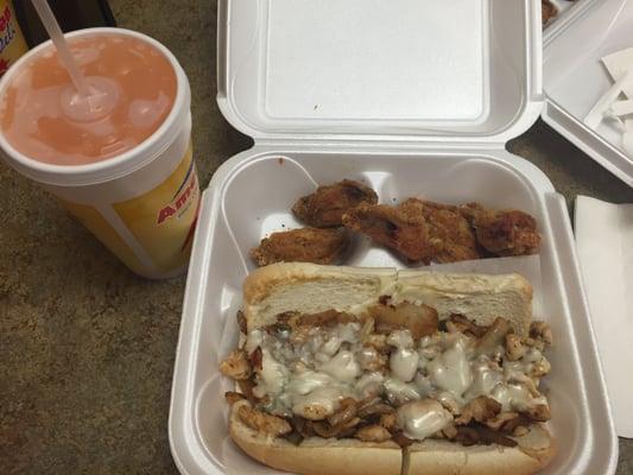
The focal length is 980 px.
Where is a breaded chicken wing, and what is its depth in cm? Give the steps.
Position in the image: (302, 246)
Endpoints: (251, 252), (348, 241)
Apparent size = √((348 - 251)² + (252 - 241)²) = 98 px
Physical size ≈ 6.2 cm
Distance from the camera = focal length · physical size / apparent size = 980 · 6.2 / 98 = 62.0 cm
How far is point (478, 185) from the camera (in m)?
0.632
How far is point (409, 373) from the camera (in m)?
0.542
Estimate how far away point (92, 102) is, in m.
0.516
